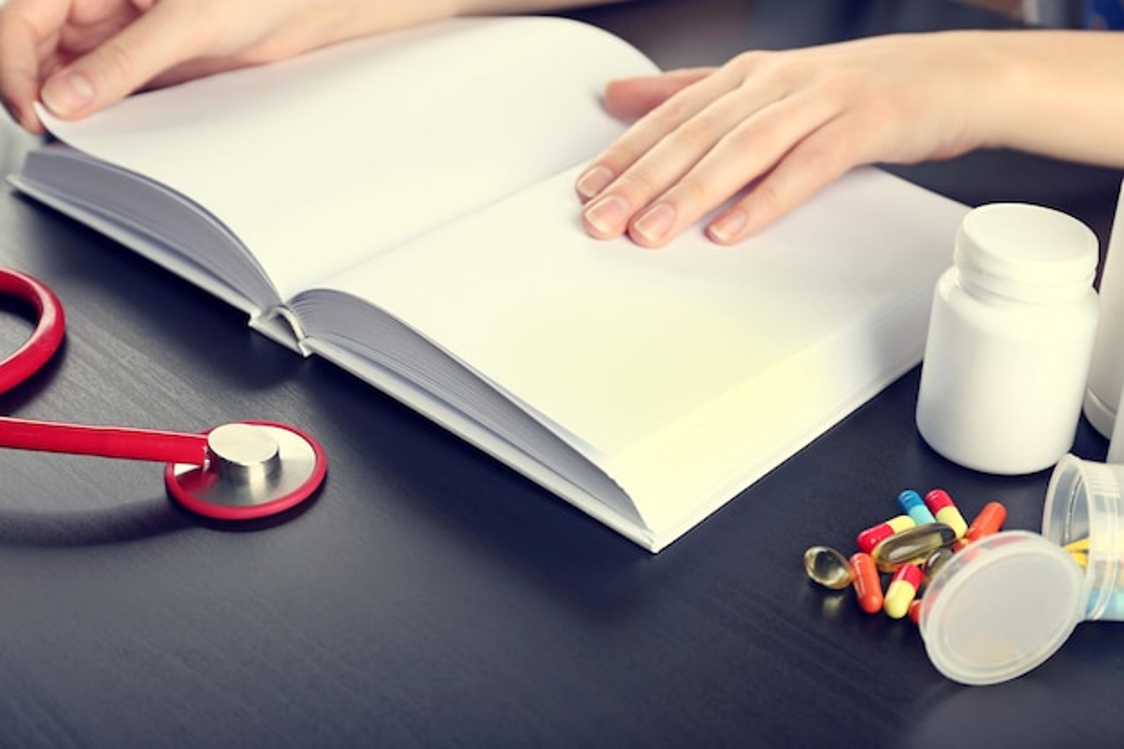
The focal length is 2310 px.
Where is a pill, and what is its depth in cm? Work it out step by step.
Location: (911, 545)
Opposite edges: (875, 561), (952, 530)
Size in the image = sqrt((952 - 875)**2 + (561 - 530)**2) = 83 px
Physical size ~ 2.4 cm
Distance = focal length * physical size / size in the image = 2310 * 2.4 / 83 = 66.8 cm
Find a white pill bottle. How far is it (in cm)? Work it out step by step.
Location: (1009, 340)
Opposite edges: (988, 469), (1035, 207)
Size in the image = sqrt((1035 - 988)**2 + (469 - 207)**2) = 266 px
Physical size ~ 8.1 cm
Distance = focal length * physical size / size in the image = 2310 * 8.1 / 266 = 70.3 cm
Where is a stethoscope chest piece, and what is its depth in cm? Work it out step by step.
Location: (248, 471)
Opposite edges: (167, 489), (324, 455)
Size in the image = sqrt((324 - 167)**2 + (489 - 455)**2) = 161 px
Physical size ~ 4.8 cm
Distance = focal length * physical size / size in the image = 2310 * 4.8 / 161 = 68.9 cm
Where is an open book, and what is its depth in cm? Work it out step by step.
Location: (507, 263)
Opposite edges: (54, 126), (895, 378)
Size in the image = sqrt((895 - 54)**2 + (378 - 126)**2) = 878 px
Physical size ~ 29.8 cm
Distance = focal length * physical size / size in the image = 2310 * 29.8 / 878 = 78.4 cm
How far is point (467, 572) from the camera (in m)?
0.67
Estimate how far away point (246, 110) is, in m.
0.88
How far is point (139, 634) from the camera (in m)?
0.64
